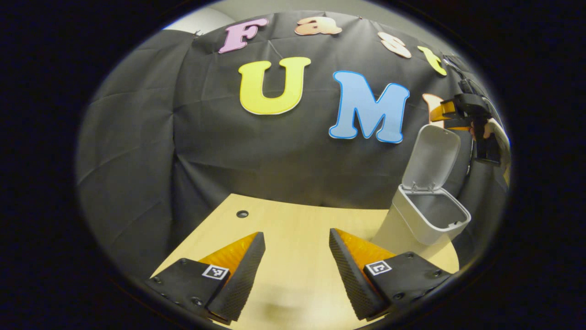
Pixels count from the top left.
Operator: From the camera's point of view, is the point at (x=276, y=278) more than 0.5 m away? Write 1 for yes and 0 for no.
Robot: 0
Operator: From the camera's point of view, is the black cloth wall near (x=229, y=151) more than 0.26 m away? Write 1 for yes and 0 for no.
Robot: 1
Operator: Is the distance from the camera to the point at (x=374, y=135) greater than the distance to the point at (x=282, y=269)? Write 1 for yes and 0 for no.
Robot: 1
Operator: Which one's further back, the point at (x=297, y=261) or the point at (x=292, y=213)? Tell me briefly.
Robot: The farther one is the point at (x=292, y=213).
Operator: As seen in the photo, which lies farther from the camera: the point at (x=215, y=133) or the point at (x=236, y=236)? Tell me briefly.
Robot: The point at (x=215, y=133) is further away.
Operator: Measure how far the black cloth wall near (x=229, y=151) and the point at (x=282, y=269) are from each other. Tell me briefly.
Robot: About 0.581 m, straight-line.
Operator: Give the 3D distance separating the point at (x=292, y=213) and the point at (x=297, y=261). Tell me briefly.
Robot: Around 0.269 m.
